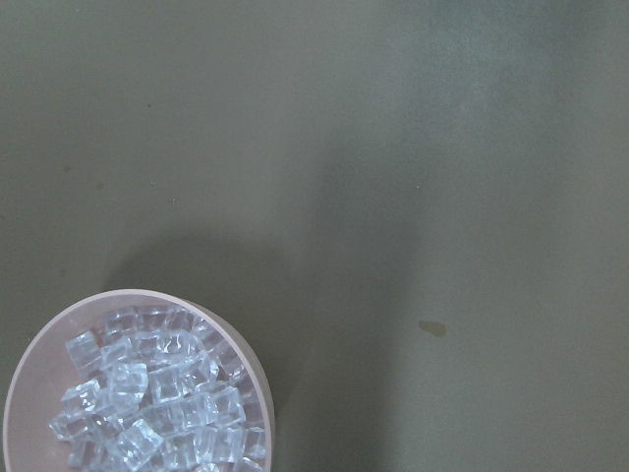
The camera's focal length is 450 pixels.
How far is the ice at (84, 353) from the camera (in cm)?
34.6
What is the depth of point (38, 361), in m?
0.338
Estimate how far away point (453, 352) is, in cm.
36.5
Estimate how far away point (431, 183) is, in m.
0.376
